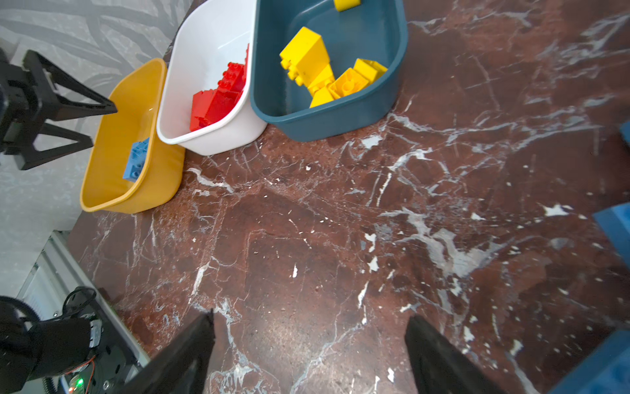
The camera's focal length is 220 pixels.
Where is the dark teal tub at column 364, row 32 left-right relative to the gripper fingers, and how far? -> About 7.9 cm right, I think.
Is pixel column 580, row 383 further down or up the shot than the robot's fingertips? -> In the shot, pixel column 580, row 383 appears further down.
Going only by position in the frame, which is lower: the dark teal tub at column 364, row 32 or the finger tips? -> The finger tips are lower in the frame.
